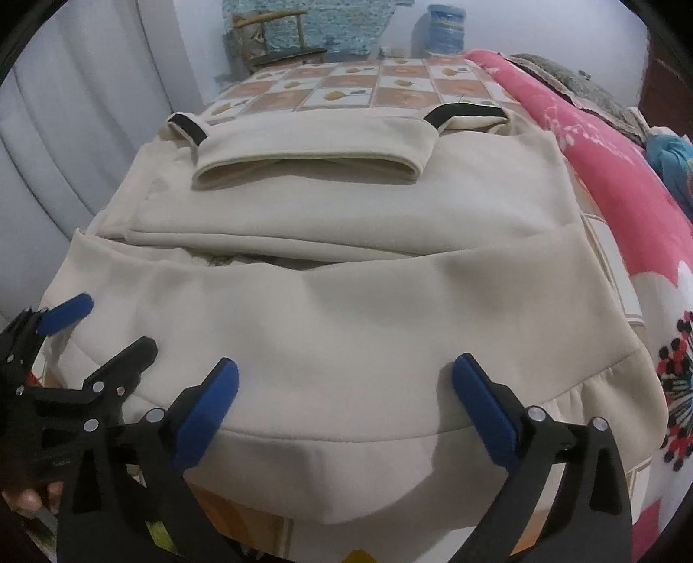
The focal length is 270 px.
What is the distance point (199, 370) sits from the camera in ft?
0.38

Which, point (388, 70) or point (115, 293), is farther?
point (388, 70)

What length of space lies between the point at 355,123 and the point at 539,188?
0.503ft

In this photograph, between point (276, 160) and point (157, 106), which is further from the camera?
point (157, 106)

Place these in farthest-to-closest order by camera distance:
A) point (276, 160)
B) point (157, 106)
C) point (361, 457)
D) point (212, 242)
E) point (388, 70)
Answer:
point (157, 106) > point (388, 70) > point (276, 160) > point (212, 242) > point (361, 457)

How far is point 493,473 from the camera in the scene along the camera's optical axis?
0.265 ft

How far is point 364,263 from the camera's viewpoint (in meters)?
0.14

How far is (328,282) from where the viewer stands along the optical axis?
135 millimetres

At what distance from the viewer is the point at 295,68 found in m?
0.47

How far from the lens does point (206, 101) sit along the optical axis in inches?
51.32

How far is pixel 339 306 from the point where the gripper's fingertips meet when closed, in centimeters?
2.7

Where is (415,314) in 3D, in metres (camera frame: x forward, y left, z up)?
(0.125, -0.035, -0.013)

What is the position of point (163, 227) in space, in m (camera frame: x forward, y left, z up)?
(0.164, 0.133, 0.045)

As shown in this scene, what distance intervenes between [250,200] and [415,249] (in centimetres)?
12.0

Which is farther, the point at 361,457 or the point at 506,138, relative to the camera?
the point at 506,138

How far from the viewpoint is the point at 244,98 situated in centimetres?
37.0

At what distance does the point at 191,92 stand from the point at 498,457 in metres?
2.02

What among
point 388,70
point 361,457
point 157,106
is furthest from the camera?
point 157,106

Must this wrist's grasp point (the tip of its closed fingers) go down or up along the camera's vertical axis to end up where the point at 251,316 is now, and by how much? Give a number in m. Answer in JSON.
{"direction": "up", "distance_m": 0.022}

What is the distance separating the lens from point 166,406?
103 mm

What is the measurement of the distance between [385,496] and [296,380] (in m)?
0.07

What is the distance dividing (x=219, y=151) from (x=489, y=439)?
25.9cm

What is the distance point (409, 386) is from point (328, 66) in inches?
25.72

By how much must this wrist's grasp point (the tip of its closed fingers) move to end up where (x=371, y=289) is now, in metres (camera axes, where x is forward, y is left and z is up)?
(0.002, -0.013, 0.035)

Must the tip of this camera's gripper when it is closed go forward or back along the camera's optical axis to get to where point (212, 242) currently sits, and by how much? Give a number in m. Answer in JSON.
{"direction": "forward", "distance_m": 0.021}

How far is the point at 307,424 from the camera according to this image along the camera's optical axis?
106 millimetres

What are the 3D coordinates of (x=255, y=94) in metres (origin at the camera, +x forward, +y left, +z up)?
(0.377, 0.158, 0.351)
